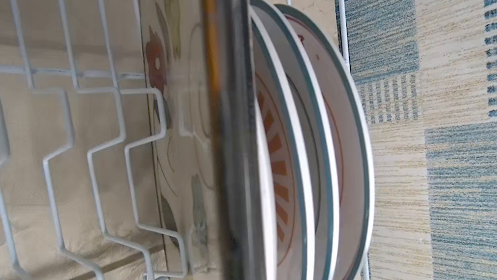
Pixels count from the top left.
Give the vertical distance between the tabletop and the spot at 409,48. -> About 84 mm
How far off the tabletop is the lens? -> About 253 mm
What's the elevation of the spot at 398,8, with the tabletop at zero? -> About 72 mm
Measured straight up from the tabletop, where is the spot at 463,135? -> About 153 mm
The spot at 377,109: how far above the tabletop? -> About 25 mm
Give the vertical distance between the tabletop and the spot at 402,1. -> About 78 mm
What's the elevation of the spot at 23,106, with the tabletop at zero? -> About 0 mm
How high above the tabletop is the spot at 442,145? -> About 124 mm
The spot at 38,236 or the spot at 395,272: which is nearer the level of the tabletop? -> The spot at 38,236
